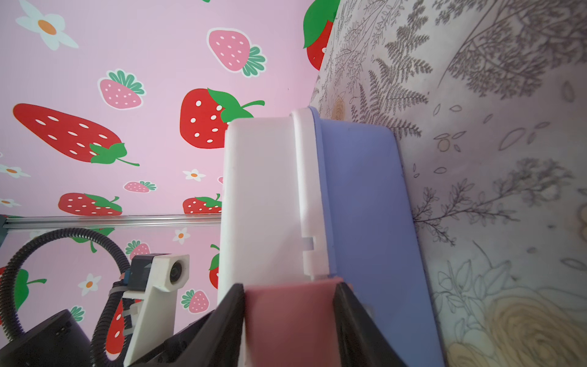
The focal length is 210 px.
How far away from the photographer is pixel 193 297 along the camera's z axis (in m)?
0.717

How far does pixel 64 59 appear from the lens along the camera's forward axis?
33.5 cm

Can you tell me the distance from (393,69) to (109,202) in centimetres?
89.6

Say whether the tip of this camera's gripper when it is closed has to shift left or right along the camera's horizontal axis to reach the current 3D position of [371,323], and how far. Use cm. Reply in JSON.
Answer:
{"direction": "right", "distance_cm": 2.8}

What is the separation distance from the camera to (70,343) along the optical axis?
0.566ft

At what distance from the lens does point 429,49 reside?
5.20 inches

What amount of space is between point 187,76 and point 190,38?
0.068m

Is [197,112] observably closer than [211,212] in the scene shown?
Yes

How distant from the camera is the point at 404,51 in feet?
0.502

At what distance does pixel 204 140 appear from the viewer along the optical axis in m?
0.512

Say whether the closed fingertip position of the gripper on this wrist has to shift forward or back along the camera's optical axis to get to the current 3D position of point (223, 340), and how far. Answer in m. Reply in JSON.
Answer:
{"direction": "back", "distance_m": 0.028}

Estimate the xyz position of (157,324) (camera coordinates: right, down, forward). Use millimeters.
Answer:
(-126, 129, 194)

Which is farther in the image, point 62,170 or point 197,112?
point 62,170

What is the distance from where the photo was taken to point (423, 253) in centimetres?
13.5

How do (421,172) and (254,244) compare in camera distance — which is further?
(421,172)

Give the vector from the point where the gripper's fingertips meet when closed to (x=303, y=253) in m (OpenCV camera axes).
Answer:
(0.008, -0.012, 0.019)

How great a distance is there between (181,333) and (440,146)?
25.1 centimetres

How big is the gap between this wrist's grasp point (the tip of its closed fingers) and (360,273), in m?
0.048

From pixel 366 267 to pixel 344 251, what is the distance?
0.053ft

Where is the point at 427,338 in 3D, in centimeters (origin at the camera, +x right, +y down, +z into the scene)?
(8.0, 8.7, 12.0)

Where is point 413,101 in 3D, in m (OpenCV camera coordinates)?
(0.086, -0.051, 0.144)

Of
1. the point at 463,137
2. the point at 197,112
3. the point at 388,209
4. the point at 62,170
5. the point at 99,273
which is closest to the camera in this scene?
the point at 463,137

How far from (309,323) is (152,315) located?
18.3 centimetres

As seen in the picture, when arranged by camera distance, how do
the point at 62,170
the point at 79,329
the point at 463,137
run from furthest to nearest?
the point at 62,170
the point at 79,329
the point at 463,137

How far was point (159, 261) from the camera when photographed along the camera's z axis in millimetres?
202

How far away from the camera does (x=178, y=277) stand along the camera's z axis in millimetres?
212

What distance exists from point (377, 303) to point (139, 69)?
46.4 cm
